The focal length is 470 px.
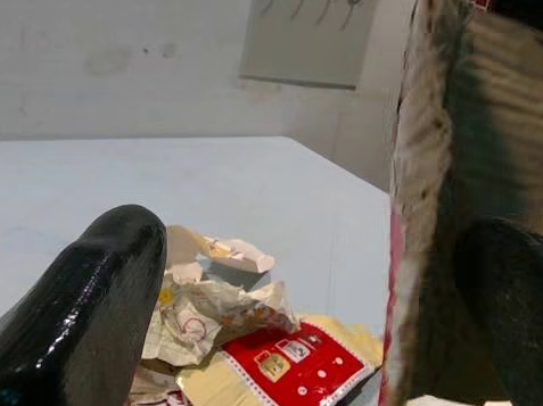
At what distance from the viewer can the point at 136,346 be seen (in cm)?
8.5

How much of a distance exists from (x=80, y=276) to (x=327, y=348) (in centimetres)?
29.9

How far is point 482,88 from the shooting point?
0.133m

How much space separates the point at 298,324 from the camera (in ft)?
1.158

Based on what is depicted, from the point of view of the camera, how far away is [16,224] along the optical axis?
488 mm

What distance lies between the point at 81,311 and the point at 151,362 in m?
0.259

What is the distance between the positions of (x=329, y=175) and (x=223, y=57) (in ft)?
1.016

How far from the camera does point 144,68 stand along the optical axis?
84.4cm

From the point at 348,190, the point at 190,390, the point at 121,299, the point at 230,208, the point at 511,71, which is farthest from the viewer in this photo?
the point at 348,190

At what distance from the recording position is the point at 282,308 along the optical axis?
33.6 centimetres

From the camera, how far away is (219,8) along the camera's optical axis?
853mm

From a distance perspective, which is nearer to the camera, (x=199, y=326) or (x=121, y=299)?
(x=121, y=299)

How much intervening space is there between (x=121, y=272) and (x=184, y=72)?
846 mm

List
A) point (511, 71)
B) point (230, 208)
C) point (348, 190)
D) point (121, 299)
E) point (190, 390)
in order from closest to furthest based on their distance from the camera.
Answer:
point (121, 299) < point (511, 71) < point (190, 390) < point (230, 208) < point (348, 190)

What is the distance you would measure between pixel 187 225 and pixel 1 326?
48.1 cm

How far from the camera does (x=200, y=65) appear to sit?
0.874 metres

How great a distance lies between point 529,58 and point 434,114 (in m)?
0.078

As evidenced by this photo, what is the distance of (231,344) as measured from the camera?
0.323 m

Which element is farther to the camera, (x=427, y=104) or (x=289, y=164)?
(x=289, y=164)

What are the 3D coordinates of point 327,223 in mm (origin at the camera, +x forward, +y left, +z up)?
(613, -75, -28)

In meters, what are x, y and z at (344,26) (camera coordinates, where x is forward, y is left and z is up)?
(0.967, -0.155, 0.374)

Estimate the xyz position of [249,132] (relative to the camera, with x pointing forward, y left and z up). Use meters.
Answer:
(0.954, 0.044, 0.145)

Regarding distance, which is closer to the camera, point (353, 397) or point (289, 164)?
point (353, 397)
